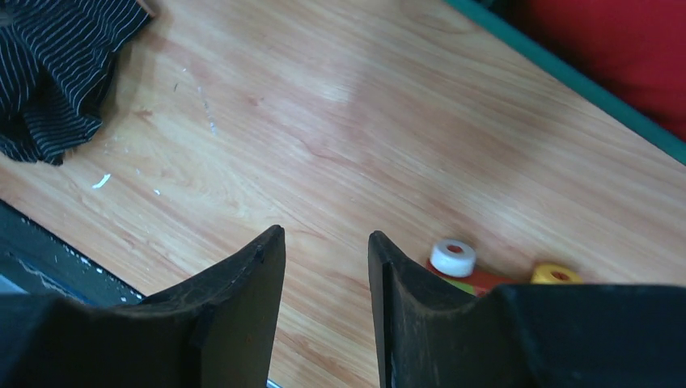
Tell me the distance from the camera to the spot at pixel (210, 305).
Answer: 6.9 cm.
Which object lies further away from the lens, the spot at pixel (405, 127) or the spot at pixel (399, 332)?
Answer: The spot at pixel (405, 127).
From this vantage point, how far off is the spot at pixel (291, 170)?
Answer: 26.7 cm.
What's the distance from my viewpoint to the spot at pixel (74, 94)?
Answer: 26.1 cm.
